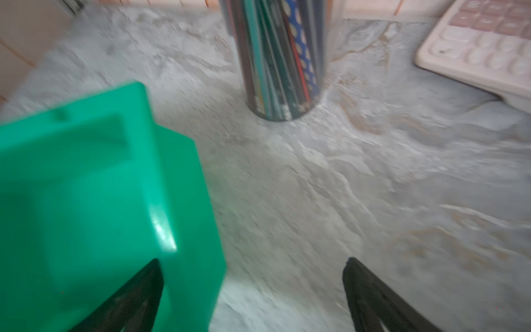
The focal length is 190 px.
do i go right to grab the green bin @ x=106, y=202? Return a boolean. false
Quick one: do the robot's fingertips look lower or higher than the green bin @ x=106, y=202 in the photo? lower
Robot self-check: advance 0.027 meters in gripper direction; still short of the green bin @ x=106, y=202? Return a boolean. true
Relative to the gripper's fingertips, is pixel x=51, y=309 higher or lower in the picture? lower
